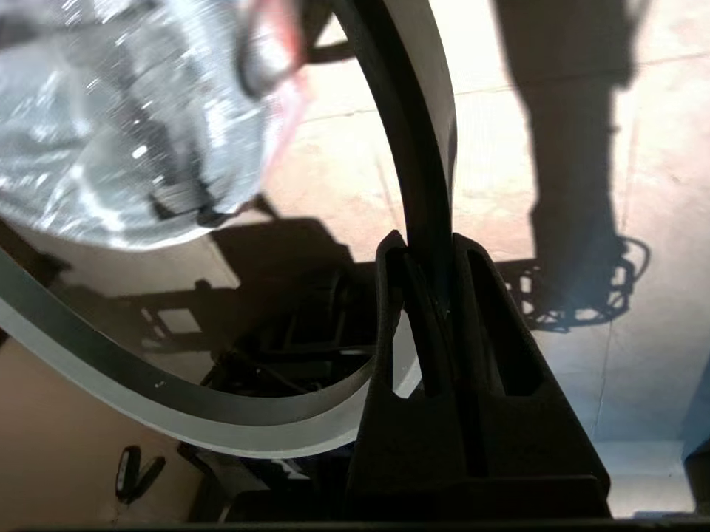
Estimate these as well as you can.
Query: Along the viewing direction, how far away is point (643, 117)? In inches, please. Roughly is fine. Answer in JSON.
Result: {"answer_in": 20}
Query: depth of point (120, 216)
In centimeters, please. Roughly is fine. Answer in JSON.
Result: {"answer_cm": 35}
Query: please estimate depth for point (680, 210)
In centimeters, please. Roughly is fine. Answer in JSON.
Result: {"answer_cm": 58}
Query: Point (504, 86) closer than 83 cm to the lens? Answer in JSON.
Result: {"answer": true}
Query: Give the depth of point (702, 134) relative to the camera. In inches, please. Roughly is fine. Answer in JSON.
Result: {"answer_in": 20}
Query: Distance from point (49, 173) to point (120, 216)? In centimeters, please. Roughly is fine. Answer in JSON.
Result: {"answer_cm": 5}
